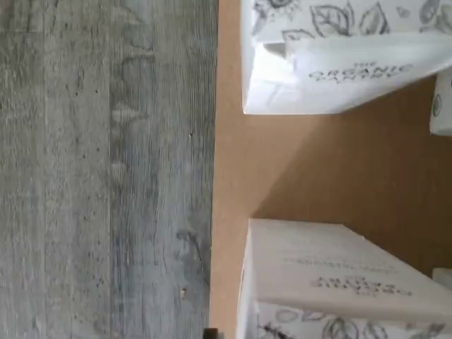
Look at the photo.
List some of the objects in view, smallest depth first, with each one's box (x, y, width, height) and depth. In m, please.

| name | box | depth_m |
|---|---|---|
| white paper box | [242, 0, 210, 114] | 0.114 |
| white paper box | [236, 220, 216, 119] | 0.136 |
| brown cardboard sheet | [210, 0, 242, 339] | 0.291 |

